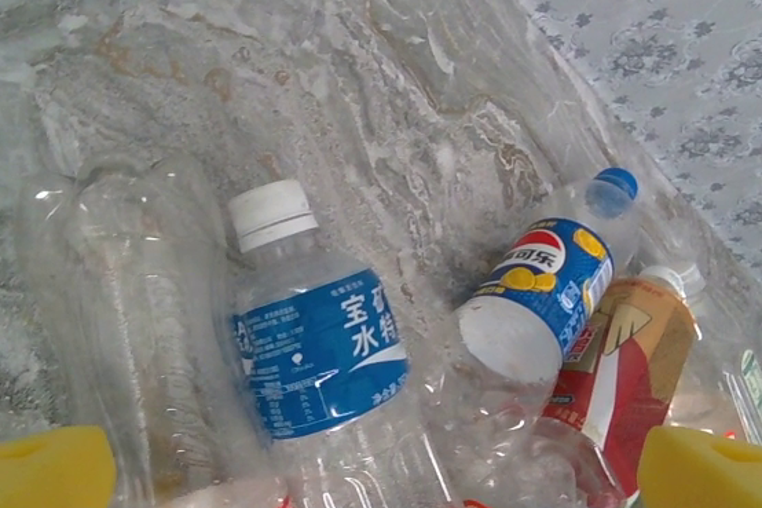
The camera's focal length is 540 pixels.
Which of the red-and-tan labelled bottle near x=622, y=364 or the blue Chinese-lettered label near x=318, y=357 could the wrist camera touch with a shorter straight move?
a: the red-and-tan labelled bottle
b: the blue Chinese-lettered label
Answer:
b
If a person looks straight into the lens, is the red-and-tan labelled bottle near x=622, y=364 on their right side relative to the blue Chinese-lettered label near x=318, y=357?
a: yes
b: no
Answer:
b
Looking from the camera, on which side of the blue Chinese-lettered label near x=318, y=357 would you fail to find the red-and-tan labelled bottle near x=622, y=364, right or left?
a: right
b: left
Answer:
b
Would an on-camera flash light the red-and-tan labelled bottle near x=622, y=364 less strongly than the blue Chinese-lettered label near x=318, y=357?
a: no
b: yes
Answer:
b
